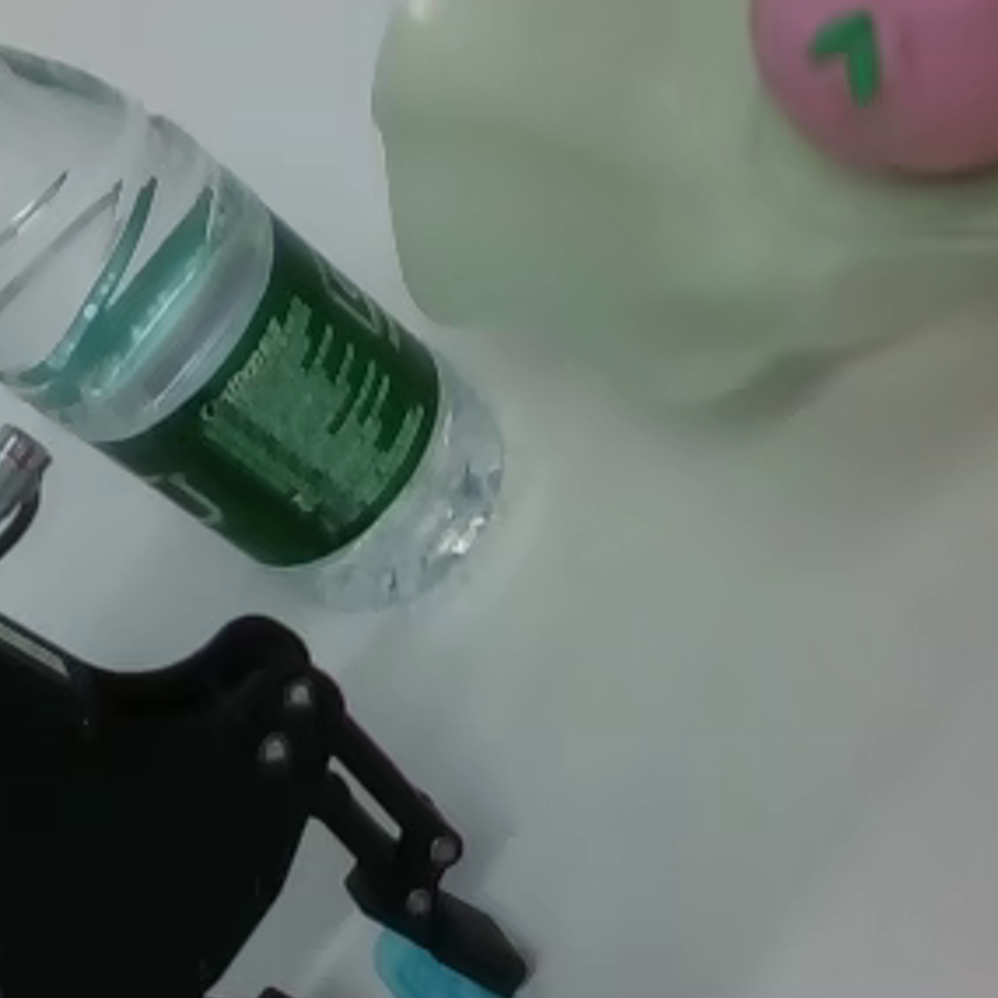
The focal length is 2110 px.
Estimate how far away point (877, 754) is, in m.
0.362
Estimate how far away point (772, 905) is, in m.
0.361
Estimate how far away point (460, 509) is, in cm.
44.4
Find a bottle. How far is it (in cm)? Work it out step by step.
Position in the image: (71, 239)
Edges: (21, 396), (197, 144)
Apparent size = √((197 − 21)² + (396 − 144)²) = 307 px
Physical size ≈ 5.8 cm
Depth = focal length × physical size ÷ apparent size = 2110 × 5.8 ÷ 307 = 39.9 cm
